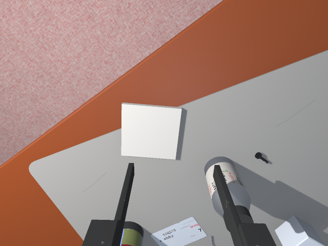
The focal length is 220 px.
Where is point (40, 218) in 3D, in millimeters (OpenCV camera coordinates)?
(-213, 164, 383)

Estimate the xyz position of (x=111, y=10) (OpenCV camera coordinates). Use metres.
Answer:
(-0.211, -0.454, 0.891)

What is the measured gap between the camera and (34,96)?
104.0 centimetres

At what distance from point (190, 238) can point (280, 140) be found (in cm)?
23.2

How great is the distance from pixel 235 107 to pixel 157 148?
121mm

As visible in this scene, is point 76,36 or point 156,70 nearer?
point 156,70

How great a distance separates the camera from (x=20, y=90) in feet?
3.381

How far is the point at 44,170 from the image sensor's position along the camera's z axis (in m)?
0.340

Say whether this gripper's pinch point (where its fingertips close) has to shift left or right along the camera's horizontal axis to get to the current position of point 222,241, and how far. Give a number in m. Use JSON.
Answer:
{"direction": "right", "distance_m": 0.096}

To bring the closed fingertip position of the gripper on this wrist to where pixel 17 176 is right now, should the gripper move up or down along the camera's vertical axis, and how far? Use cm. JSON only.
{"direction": "down", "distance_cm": 4.7}

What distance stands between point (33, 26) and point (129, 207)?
909 millimetres

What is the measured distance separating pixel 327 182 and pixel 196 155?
21.1 centimetres

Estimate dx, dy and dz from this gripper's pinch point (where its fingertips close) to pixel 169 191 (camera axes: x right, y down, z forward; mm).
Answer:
(0, 71, 170)

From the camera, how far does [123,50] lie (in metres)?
0.953

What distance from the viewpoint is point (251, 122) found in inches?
11.97

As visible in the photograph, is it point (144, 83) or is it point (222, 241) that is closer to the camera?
point (144, 83)

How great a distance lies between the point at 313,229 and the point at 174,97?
12.82 inches

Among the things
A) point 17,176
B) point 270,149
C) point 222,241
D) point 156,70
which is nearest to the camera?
point 156,70

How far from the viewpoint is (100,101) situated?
0.296 metres

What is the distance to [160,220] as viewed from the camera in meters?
0.379

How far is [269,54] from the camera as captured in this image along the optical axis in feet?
0.886

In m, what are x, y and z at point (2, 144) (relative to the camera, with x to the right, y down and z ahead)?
(-0.835, 0.113, 1.148)

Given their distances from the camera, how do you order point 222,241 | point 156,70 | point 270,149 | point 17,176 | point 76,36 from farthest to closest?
point 76,36 > point 222,241 > point 17,176 > point 270,149 > point 156,70

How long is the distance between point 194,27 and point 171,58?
44mm

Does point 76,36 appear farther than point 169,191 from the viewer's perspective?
Yes

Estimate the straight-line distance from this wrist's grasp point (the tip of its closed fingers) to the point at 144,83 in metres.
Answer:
0.140

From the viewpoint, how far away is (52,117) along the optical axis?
108.2 cm
